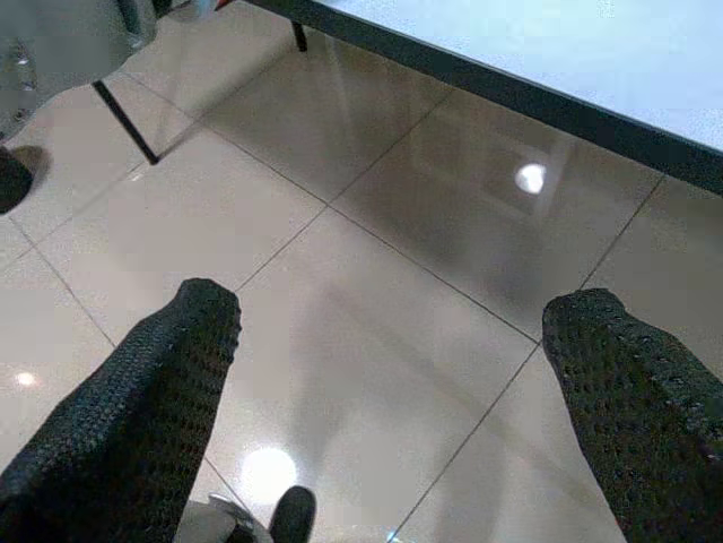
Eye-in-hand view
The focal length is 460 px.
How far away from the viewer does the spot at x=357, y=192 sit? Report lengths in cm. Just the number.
104.1

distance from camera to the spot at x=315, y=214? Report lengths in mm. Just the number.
1033

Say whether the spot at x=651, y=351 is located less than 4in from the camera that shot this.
yes

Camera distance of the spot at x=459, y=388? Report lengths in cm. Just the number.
78.5

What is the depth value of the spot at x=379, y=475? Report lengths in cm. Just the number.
74.0

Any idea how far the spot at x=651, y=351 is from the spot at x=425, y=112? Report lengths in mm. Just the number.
1137

